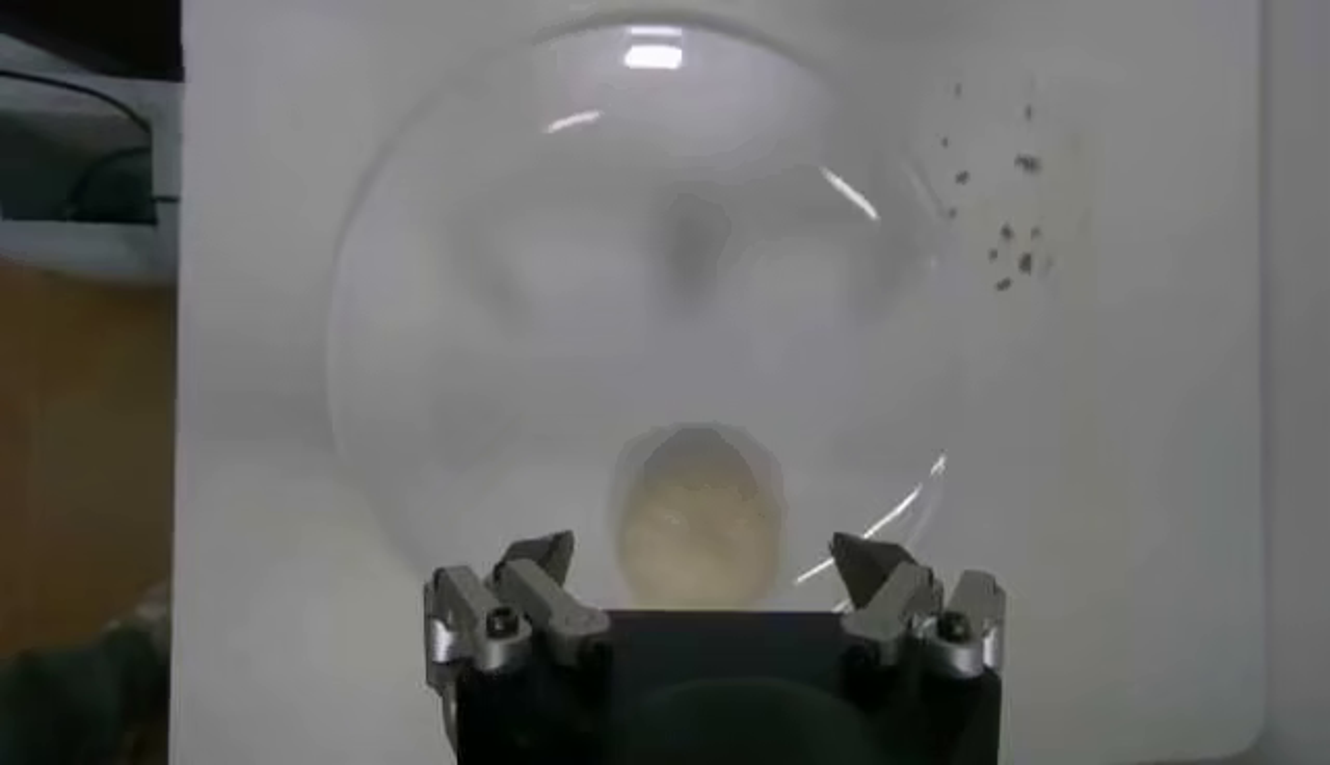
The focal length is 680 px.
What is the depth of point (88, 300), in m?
1.02
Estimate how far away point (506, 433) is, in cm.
34.2
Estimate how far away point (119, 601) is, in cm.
103.0
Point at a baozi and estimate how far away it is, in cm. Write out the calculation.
Pixel: (701, 516)
Endpoints: (622, 518), (778, 518)
Size in pixels = 778 - 622 = 156 px
Physical size ≈ 8.2 cm
Distance = focal length × physical size / size in pixels = 680 × 8.2 / 156 = 35.7 cm
